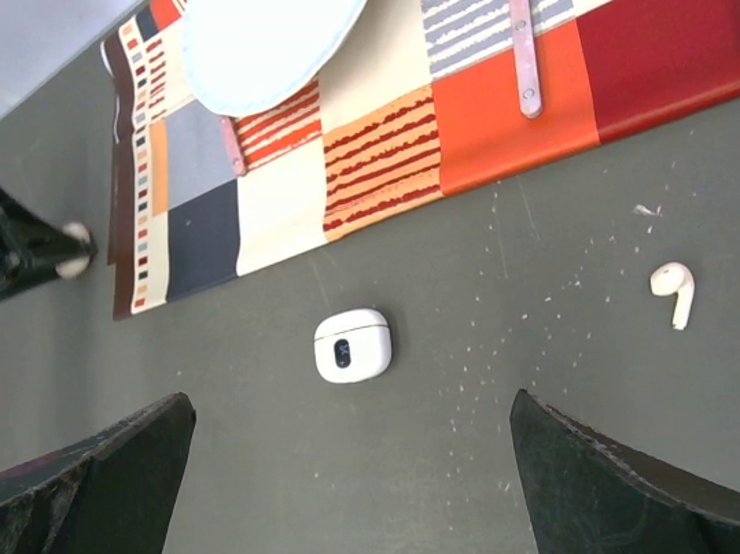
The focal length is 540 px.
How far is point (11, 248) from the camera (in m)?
0.469
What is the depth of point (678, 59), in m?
0.270
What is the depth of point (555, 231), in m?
0.299
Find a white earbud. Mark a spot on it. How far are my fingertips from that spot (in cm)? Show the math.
Where the fingertips would meet: at (351, 405), depth ≈ 14.9 cm
White earbud: at (672, 279), depth ≈ 25.4 cm
Ahead = object depth − fingertip depth = 25.4 − 14.9 = 10.5 cm
Right of the fingertips ≈ 15.0 cm
Down from the fingertips ≈ -4.5 cm
Total distance = √(ahead² + right² + down²) = √(10.5² + 15.0² + (-4.5)²) = 18.9 cm
